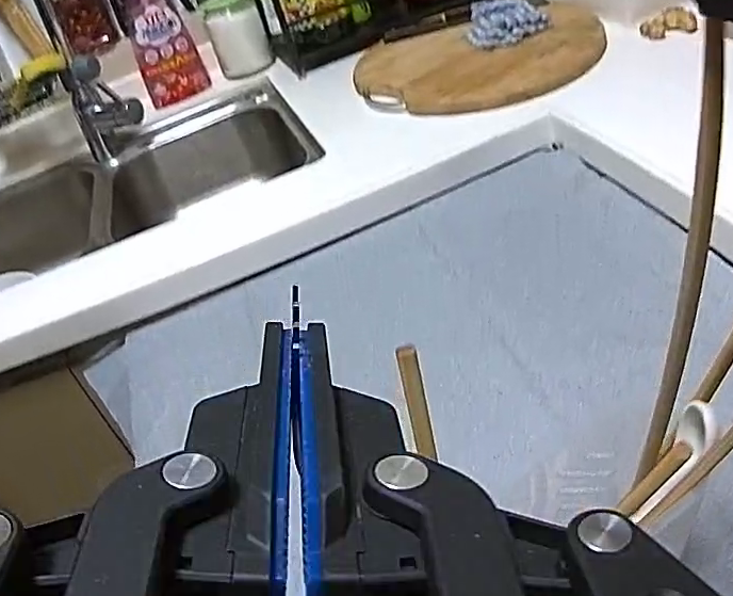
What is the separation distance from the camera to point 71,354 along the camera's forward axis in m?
0.647

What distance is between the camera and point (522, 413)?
45.9 centimetres

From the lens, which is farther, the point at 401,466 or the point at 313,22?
the point at 313,22

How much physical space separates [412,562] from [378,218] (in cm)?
60.8

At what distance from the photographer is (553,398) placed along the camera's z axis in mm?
460

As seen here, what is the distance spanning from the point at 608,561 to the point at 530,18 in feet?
2.812

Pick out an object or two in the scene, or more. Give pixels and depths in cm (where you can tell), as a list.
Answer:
- chopstick (701, 209)
- spoon (696, 428): 22.8 cm
- grey mat (456, 294): 57.0 cm

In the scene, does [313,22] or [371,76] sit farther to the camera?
[313,22]

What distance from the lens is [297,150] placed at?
2.774 ft

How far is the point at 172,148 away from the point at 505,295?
2.015 ft

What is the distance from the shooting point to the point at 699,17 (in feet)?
2.472

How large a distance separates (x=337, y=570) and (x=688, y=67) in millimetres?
765

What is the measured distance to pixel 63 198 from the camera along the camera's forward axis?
96.0cm

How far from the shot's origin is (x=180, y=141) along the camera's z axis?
94.8 centimetres

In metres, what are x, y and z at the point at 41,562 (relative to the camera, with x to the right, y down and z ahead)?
(-0.039, 0.035, 0.071)

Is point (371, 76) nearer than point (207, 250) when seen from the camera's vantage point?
No

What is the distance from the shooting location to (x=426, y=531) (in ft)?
0.252

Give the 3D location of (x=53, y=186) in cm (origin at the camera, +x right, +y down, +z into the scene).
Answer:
(-50.0, -16.7, 95.6)
